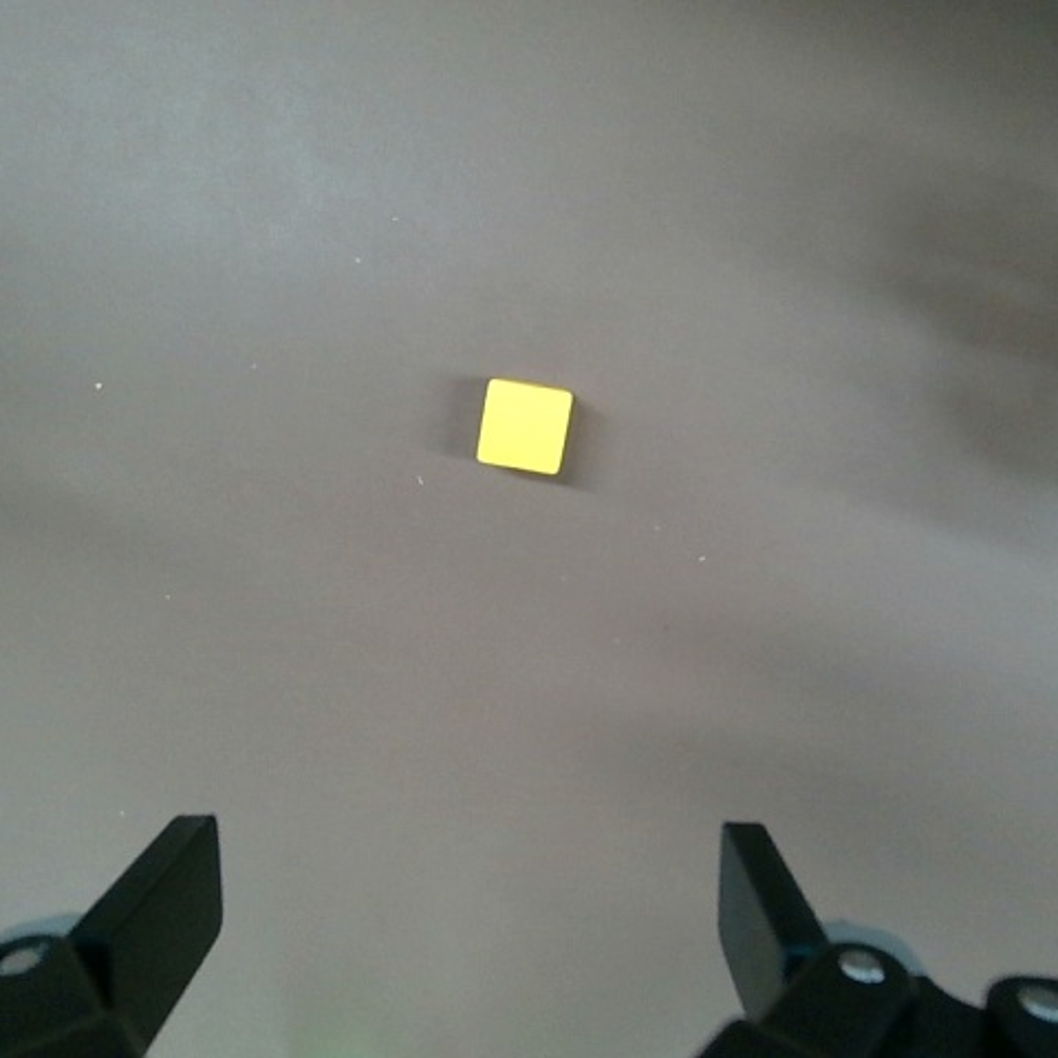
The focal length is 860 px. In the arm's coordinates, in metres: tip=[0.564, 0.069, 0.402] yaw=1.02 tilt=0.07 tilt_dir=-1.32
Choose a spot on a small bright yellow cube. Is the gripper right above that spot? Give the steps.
Small bright yellow cube: at (525, 413)
Where the gripper would land: (540, 521)
Error right in the image ~ -0.007 m
Error up in the image ~ 0.072 m
Image right, in the arm's axes = (cos(yaw), sin(yaw)) = (cos(1.02), sin(1.02)) = (0.523, 0.852)
Image up, in the arm's axes = (-sin(yaw), cos(yaw)) = (-0.852, 0.523)
Move = error right * image right + error up * image up = -0.007 * (0.523, 0.852) + 0.072 * (-0.852, 0.523) = (-0.065, 0.032) m
Goal = tip + move = (0.564, 0.069) + (-0.065, 0.032) = (0.499, 0.101) m
Length of the move = sqrt((-0.065)**2 + 0.032**2) = 0.072 m
Lined up (within 0.02 m)? 0.072 >= 0.02, so no
